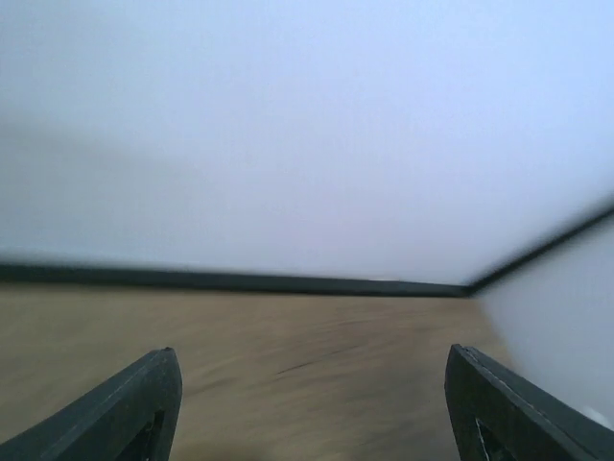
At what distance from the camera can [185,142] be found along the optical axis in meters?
0.247

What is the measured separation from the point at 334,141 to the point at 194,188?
0.115 m

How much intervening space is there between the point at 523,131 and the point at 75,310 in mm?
442

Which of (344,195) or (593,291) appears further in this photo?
(593,291)

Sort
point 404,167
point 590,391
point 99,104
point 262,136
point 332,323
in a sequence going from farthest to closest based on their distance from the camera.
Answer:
point 590,391
point 332,323
point 404,167
point 262,136
point 99,104

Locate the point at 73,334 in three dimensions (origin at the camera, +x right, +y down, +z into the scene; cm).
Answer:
(-17.5, 7.4, 27.4)

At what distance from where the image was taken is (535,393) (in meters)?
0.068

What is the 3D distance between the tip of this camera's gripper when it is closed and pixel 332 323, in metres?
0.380

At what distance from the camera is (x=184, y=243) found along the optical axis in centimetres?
34.5

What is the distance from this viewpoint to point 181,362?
0.314 metres

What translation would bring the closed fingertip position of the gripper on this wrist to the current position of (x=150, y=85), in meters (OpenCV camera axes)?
(-0.089, -0.116, 0.111)

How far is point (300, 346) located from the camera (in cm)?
41.0

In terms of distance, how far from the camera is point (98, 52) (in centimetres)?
18.2

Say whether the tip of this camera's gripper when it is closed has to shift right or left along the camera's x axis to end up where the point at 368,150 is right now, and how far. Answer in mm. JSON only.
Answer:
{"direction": "right", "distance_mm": 49}

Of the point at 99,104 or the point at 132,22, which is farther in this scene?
the point at 99,104

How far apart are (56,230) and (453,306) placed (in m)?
0.651

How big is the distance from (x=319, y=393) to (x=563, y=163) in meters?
0.426

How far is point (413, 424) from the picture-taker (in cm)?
45.5

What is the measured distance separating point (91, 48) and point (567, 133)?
0.468 meters

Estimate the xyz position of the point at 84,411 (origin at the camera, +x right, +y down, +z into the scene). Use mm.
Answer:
(-39, 30, 64)

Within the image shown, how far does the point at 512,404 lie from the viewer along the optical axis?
0.068 meters

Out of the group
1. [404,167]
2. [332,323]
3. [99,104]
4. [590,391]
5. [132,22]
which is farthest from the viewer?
[590,391]

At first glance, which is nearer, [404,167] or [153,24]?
[153,24]

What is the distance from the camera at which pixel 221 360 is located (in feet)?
1.111

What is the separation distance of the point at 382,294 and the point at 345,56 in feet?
1.425

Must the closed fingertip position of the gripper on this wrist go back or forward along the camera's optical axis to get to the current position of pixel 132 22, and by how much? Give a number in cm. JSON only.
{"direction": "forward", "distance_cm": 8.1}

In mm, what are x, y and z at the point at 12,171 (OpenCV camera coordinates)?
(-177, -37, 221)
